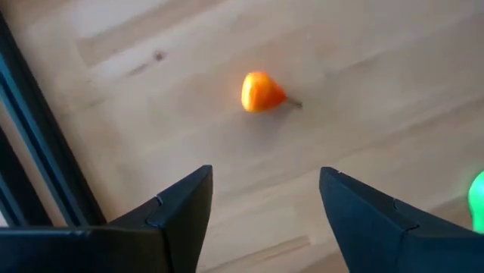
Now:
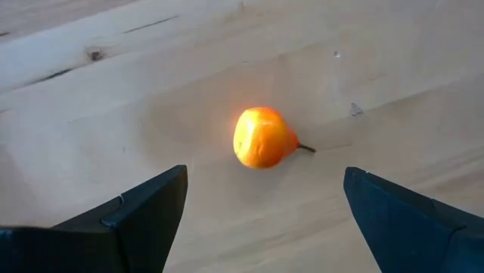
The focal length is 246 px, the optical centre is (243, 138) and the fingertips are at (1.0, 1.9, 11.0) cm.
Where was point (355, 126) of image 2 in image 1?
[329, 83]
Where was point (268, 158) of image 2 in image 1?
[261, 102]
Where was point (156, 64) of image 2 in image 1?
[193, 56]
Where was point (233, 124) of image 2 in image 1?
[240, 87]
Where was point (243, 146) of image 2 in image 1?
[245, 98]
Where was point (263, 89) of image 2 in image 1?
[260, 64]
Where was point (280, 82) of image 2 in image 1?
[271, 58]
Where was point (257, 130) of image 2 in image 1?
[252, 84]
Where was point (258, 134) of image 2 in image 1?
[253, 86]
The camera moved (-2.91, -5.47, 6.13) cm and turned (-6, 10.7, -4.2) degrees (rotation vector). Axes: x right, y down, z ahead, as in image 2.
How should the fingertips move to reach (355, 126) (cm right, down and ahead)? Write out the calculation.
Same point in image 1: (329, 83)
Lens distortion: small
With the camera's turn undone = (329, 83) rotated by (6, -10.7, 4.2) degrees = (286, 63)
Parallax in x = 286 - 355 = -69 px
Pixels from centre = 286 - 243 = 43 px
Depth = (focal length * move right - pixels from centre * move ahead) / parallax = (246 * (-2.91) - 43 * 6.13) / (-69) = (-715.86 - 263.59) / (-69) = -979.45 / (-69) = 14.2 cm
Right of the camera = (x - centre x) * depth / focal length = (355 - 243) * 14.2 / 246 = 6.5 cm
Down from the camera = (y - centre y) * depth / focal length = (126 - 138) * 14.2 / 246 = -0.7 cm
Offset = (right, down, depth) - fingertips = (6.5, -0.7, 14.2) - (1.0, 1.9, 11.0) = (5.5, -2.6, 3.2) cm
Would the fingertips close on that exact spot? no
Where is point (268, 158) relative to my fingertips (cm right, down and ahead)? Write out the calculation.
Same point in image 1: (261, 102)
Lens distortion: small
With the camera's turn undone = (261, 102) rotated by (6, -10.7, 4.2) degrees = (218, 75)
Parallax in y = 75 - 158 = -83 px
Pixels from centre = 75 - 138 = -63 px
Depth = (focal length * move down - pixels from centre * move ahead) / parallax = (246 * (-5.47) - (-63) * 6.13) / (-83) = (-1345.62 - (-386.19)) / (-83) = -959.43 / (-83) = 11.6 cm
Right of the camera = (x - centre x) * depth / focal length = (268 - 243) * 11.6 / 246 = 1.2 cm
Down from the camera = (y - centre y) * depth / focal length = (158 - 138) * 11.6 / 246 = 0.9 cm
Offset = (right, down, depth) - fingertips = (1.2, 0.9, 11.6) - (1.0, 1.9, 11.0) = (0.2, -1.0, 0.6) cm
Would the fingertips close on that exact spot? maybe
